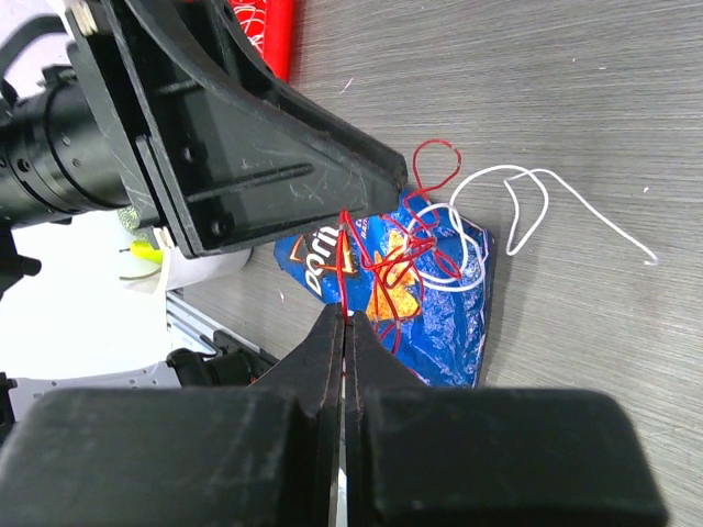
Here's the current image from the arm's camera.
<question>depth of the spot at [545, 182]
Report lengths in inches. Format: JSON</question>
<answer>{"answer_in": 13.3}</answer>
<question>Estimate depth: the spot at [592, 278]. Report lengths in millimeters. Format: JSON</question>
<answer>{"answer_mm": 324}</answer>
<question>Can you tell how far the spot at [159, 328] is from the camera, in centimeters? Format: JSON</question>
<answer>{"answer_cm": 90.7}</answer>
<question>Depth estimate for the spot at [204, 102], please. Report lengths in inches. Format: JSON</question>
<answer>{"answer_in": 6.1}</answer>
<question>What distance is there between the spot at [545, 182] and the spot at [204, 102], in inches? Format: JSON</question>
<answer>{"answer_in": 10.8}</answer>
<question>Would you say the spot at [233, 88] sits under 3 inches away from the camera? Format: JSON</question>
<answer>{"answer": false}</answer>
